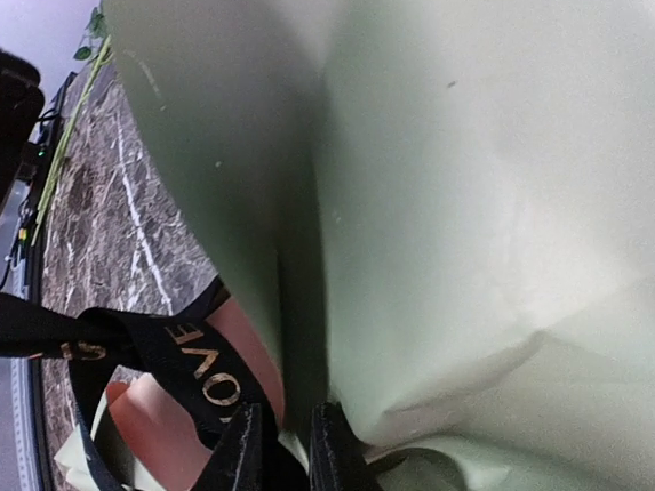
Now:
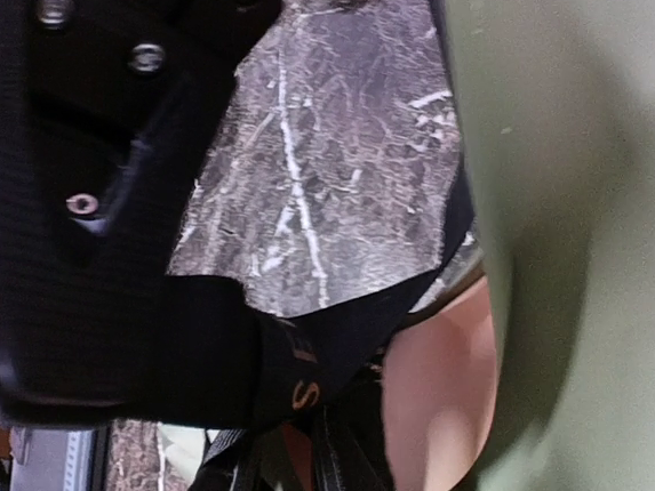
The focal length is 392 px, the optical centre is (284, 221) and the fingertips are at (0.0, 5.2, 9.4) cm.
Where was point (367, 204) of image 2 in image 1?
[189, 233]
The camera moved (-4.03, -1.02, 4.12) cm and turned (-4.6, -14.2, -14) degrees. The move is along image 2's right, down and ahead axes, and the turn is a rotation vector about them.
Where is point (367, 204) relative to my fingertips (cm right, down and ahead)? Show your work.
In image 1: (189, 233)
Lens distortion: small
Without the rotation = (189, 233) rotated by (4.6, 14.2, 14) degrees = (291, 191)
Parallax in x = 291 - 367 = -76 px
Pixels from centre = 291 - 284 = 7 px
Depth = (focal length × move right - pixels from centre × move ahead) / parallax = (392 × (-4.03) - 7 × 4.12) / (-76) = (-1579.76 - 28.84) / (-76) = -1608.6 / (-76) = 21.2 cm
Right of the camera = (x - centre x) × depth / focal length = (367 - 284) × 21.2 / 392 = 4.5 cm
Down from the camera = (y - centre y) × depth / focal length = (204 - 221) × 21.2 / 392 = -0.9 cm
From the fingertips = (right, down, depth) - fingertips = (4.5, -0.9, 21.2) - (0.0, 5.2, 9.4) = (4.5, -6.1, 11.8) cm
If I closed now, would that point be between the fingertips? no
